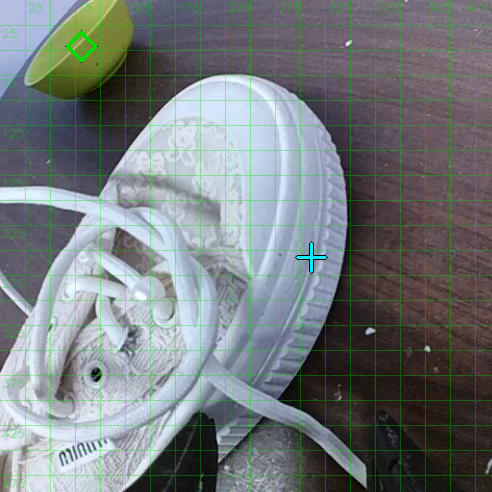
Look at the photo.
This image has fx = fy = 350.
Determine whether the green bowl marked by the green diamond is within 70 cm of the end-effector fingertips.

yes

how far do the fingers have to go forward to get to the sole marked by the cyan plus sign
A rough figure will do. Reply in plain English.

Looks like 3 cm.

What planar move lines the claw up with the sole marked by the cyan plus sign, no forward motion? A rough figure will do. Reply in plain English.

Approximately 1 cm to the right and 4 cm up.

